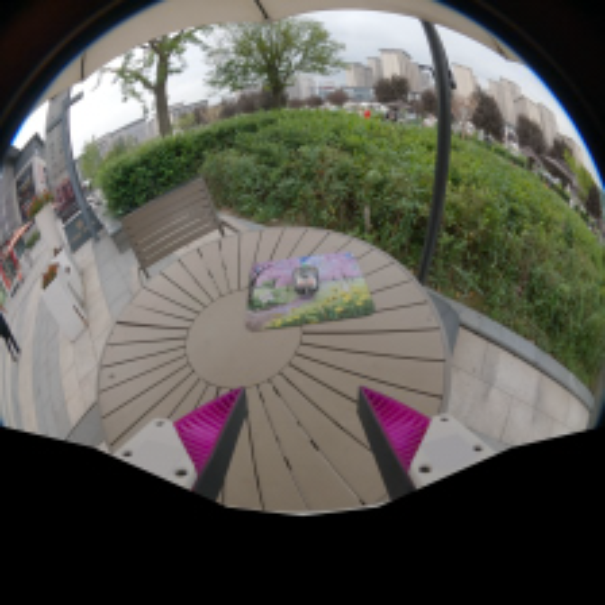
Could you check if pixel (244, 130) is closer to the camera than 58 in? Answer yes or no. no
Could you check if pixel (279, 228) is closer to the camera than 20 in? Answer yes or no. no
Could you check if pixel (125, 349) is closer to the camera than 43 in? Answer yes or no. yes
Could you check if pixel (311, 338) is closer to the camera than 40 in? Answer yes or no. yes
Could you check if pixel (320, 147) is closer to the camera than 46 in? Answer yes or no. no
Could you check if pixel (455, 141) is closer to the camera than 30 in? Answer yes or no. no
